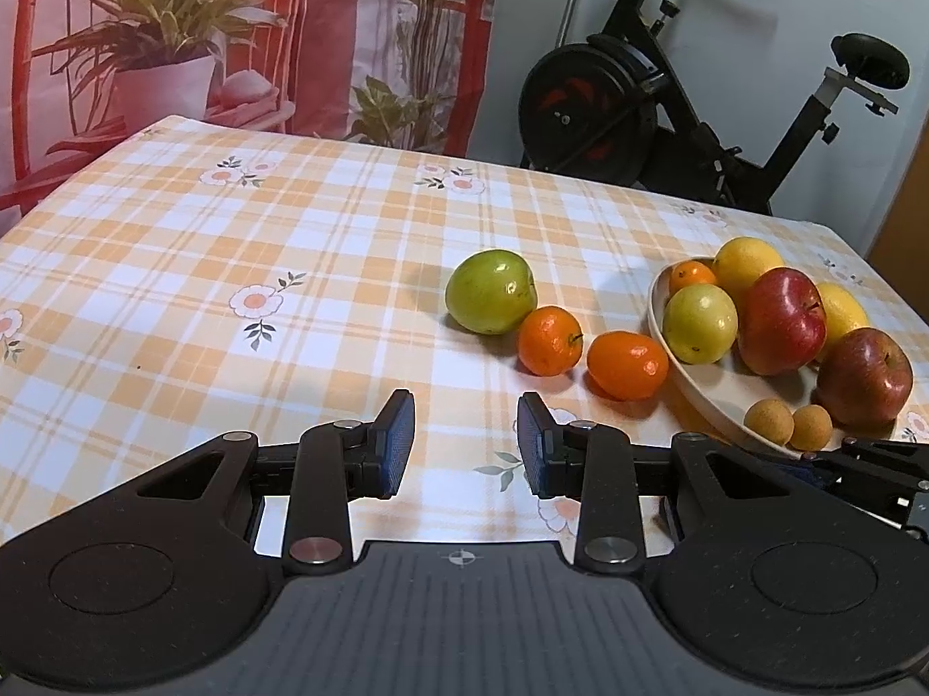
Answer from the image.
<question>If we keep only the pixel columns to the left of the green apple @ (490, 294)'s center, is the red apple @ (783, 321)'s center kept?</question>
<answer>No</answer>
<question>Would you be wrong to say the red apple @ (783, 321) is in neither the centre nor the right of the picture?</question>
<answer>Yes</answer>
<question>Turned upside down by a half turn, would the image show the bowl @ (724, 388) in its right half?</question>
<answer>No</answer>
